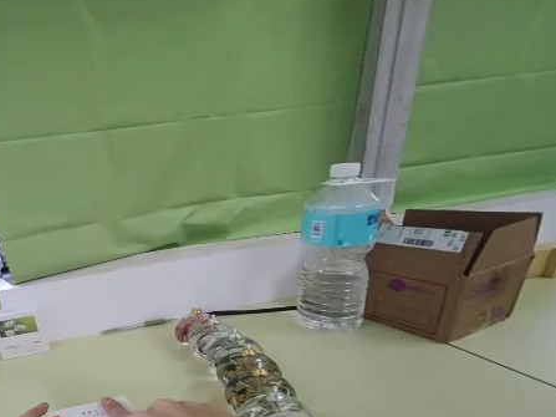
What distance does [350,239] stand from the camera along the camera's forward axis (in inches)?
24.04

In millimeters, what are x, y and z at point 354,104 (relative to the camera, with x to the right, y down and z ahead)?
(105, -226, 873)

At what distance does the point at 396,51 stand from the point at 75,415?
32.39 inches

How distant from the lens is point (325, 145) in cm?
88.7

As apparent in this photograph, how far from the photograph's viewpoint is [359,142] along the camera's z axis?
2.886ft

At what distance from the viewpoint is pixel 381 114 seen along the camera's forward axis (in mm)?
849

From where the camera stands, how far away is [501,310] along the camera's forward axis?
0.739 m

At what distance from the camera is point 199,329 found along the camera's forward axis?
54.9cm

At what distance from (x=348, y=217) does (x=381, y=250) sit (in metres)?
0.124

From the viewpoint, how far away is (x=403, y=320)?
0.683 metres

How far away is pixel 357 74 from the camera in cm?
85.0

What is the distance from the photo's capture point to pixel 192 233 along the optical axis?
29.64 inches

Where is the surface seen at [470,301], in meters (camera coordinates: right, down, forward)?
(0.230, 0.169, 0.663)

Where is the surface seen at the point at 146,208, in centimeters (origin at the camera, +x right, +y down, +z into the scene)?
(-20.1, -0.9, 65.7)

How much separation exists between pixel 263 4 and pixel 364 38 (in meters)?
0.196
